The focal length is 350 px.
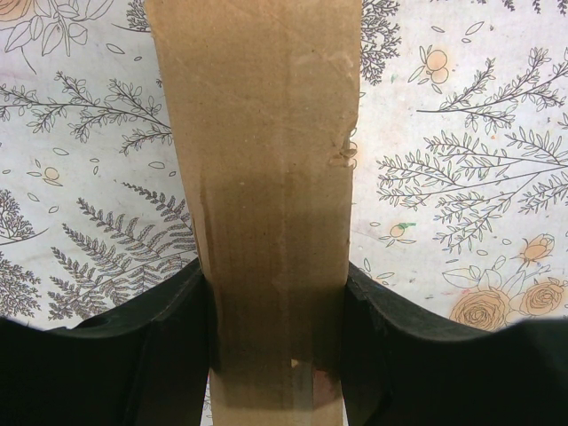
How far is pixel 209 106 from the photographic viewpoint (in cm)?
8.9

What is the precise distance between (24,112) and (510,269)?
0.29 metres

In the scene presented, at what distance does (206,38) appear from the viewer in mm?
83

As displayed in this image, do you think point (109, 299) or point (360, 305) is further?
point (109, 299)

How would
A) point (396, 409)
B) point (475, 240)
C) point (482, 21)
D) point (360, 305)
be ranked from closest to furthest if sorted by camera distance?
point (396, 409) → point (360, 305) → point (482, 21) → point (475, 240)

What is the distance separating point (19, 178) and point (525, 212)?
29.2 cm

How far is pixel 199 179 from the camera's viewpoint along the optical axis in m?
0.10

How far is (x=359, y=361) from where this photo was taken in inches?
3.39

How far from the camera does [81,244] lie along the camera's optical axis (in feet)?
0.68

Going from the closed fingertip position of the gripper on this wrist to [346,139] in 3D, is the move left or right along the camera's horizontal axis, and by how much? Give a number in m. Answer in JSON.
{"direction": "right", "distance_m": 0.019}

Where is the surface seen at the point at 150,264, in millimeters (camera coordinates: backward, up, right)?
(-211, -29, -77)

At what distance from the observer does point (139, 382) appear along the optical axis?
6.0 cm

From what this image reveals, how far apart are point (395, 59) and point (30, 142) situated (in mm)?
195

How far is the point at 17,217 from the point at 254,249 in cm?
17.3

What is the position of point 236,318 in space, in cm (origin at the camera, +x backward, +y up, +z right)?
(-11.1, -3.2, -1.3)

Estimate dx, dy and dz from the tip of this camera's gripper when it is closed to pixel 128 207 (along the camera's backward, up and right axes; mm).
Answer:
(-48, 23, -83)

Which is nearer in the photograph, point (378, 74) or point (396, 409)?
point (396, 409)

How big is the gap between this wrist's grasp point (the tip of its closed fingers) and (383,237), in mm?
88

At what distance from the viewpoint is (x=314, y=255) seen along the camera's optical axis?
0.333 feet

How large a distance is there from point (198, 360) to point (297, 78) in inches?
3.26

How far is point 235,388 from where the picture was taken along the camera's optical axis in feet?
0.40

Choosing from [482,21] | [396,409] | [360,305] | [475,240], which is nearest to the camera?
[396,409]

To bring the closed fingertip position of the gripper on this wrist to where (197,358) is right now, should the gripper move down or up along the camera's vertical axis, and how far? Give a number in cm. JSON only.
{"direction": "down", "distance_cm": 2.3}

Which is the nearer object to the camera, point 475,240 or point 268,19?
point 268,19

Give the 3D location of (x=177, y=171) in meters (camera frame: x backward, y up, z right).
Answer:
(-0.191, 0.024, -0.054)

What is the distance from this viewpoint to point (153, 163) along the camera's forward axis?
189 mm
